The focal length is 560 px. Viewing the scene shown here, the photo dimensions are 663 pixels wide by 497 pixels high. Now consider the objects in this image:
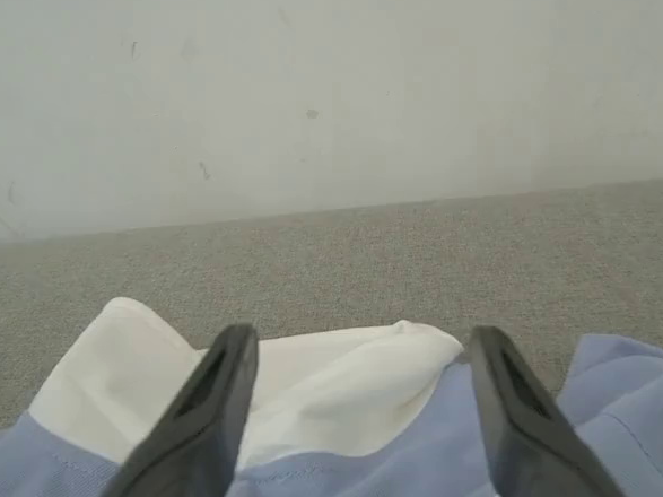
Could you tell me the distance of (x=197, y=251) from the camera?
0.42 metres

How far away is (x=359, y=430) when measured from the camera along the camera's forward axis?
219mm

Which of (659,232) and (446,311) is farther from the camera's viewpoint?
(659,232)

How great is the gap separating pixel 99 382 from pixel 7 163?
18.52 inches

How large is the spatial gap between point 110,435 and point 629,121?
1.661 ft

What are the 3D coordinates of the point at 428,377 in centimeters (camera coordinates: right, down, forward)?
(4.3, 5.7, 24.2)

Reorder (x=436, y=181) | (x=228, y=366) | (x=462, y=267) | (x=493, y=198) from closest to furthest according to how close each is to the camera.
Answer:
(x=228, y=366)
(x=462, y=267)
(x=493, y=198)
(x=436, y=181)

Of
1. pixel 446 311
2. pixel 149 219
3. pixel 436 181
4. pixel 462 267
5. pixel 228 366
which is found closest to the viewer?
pixel 228 366

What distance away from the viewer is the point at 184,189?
611mm

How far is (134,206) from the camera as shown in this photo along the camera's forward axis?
2.067 ft

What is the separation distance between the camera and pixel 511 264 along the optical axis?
34.6 centimetres

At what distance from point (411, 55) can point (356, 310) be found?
281 mm

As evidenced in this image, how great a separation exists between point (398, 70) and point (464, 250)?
219mm

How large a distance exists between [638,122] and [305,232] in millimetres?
339

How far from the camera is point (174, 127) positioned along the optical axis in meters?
0.57

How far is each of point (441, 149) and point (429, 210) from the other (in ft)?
0.46

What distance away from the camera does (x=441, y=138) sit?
0.55 meters

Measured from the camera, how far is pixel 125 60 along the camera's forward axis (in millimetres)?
536

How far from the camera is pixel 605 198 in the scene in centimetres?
41.8

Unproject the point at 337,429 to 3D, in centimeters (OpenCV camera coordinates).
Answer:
(0.2, 7.1, 21.8)

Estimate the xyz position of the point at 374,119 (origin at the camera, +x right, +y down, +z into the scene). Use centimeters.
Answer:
(4.1, -12.4, 54.2)

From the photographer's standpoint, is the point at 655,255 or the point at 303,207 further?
the point at 303,207

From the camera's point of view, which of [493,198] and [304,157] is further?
[304,157]
